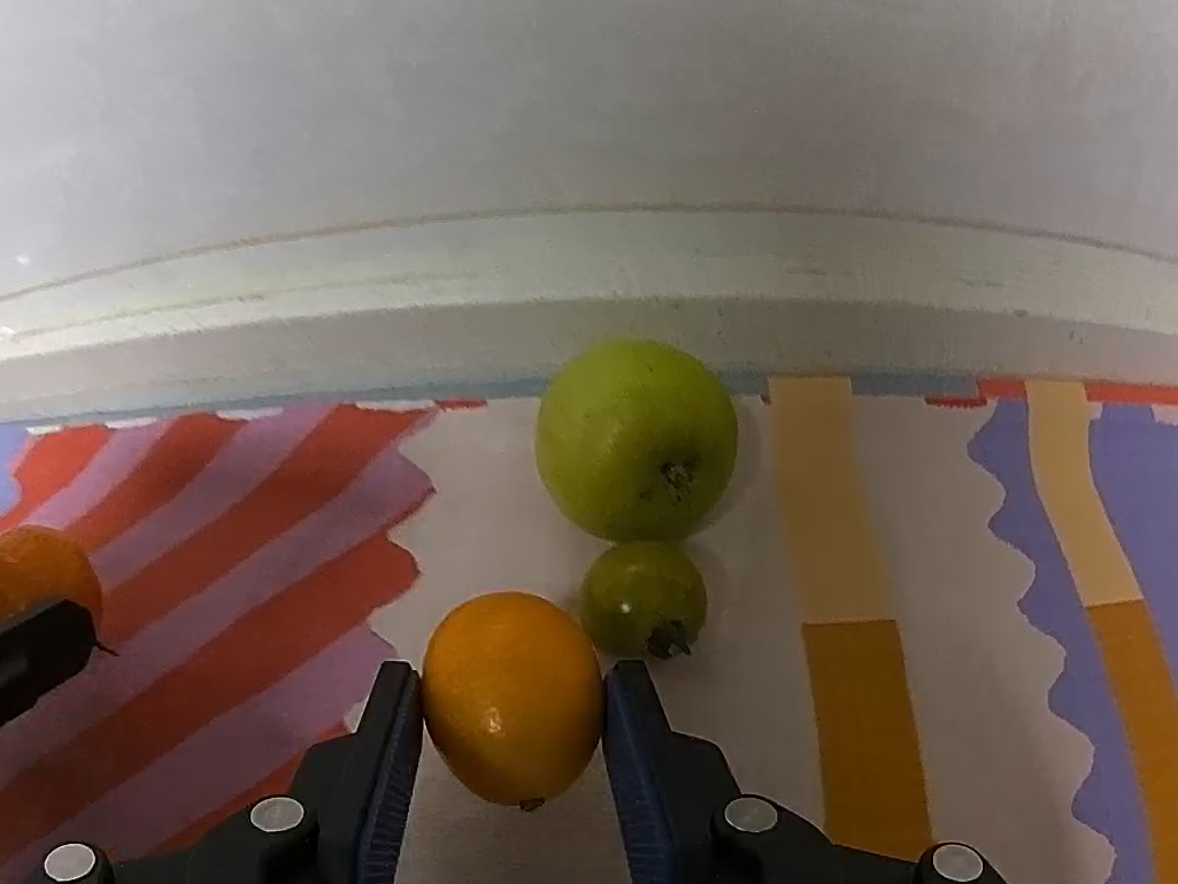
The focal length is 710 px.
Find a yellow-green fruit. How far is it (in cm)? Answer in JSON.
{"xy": [645, 590], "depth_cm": 14.5}
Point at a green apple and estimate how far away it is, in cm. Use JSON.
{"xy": [638, 429], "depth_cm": 15.4}
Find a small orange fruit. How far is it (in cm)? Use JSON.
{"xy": [510, 667], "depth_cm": 11.1}
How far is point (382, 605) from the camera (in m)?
0.178
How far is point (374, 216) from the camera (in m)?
0.190
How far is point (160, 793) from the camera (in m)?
0.147
